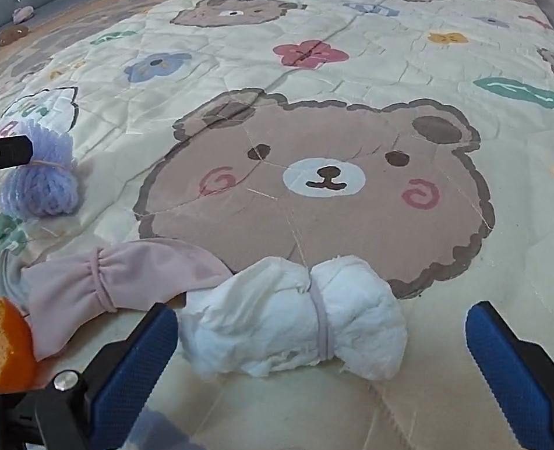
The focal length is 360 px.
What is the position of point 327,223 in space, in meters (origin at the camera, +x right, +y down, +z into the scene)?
(0.026, -0.001, 0.184)

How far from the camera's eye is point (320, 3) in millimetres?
550

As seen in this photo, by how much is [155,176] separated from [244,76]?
0.157m

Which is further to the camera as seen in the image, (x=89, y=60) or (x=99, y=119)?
(x=89, y=60)

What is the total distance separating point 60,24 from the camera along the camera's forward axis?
0.872m

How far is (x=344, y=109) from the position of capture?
0.864ft

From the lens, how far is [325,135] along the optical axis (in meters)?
0.238

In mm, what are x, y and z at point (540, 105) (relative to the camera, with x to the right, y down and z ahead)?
(256, -116, 266)

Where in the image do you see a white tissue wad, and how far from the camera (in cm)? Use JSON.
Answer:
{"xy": [299, 320], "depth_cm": 11.8}

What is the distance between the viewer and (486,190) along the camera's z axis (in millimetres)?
190

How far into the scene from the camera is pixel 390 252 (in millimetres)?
167

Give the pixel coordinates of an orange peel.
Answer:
(4, 343)

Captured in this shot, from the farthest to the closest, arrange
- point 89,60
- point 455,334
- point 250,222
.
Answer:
point 89,60, point 250,222, point 455,334

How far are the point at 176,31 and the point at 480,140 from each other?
46.2 cm

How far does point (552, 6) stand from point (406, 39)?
109.1cm

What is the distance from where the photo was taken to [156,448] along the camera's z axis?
113 mm

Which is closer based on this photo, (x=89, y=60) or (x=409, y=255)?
(x=409, y=255)

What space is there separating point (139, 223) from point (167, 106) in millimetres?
143

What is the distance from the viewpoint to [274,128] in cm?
25.0
